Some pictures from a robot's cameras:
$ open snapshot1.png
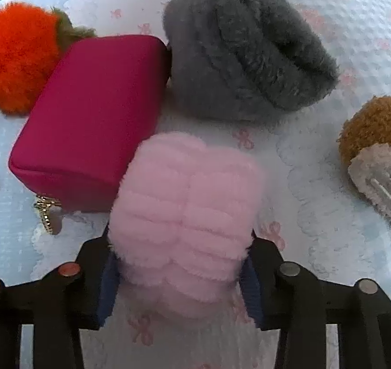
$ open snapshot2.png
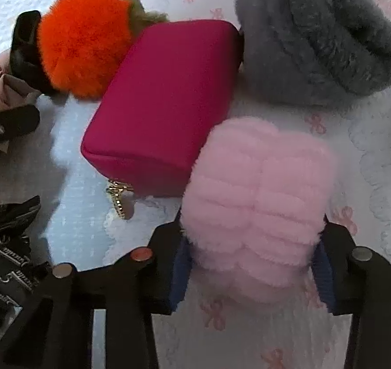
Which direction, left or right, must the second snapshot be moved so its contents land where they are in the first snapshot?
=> left
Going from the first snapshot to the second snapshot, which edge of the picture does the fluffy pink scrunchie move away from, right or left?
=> left
